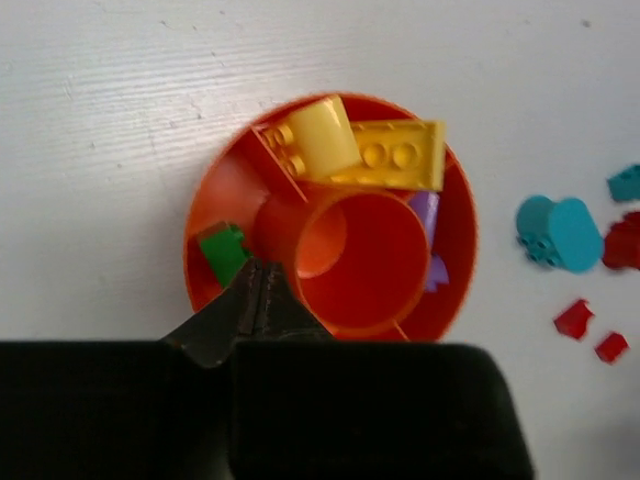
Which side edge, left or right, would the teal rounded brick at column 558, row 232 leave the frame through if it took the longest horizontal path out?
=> left
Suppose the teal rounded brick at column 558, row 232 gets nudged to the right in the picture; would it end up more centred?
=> no
